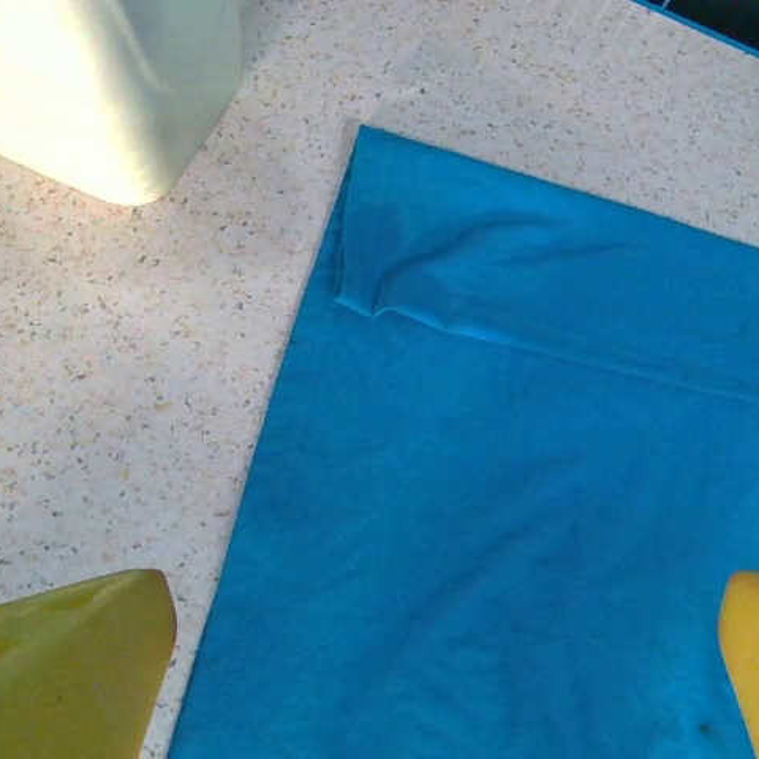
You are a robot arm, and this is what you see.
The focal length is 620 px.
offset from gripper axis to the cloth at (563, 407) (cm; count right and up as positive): [+6, -9]
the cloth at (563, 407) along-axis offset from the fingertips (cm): 22
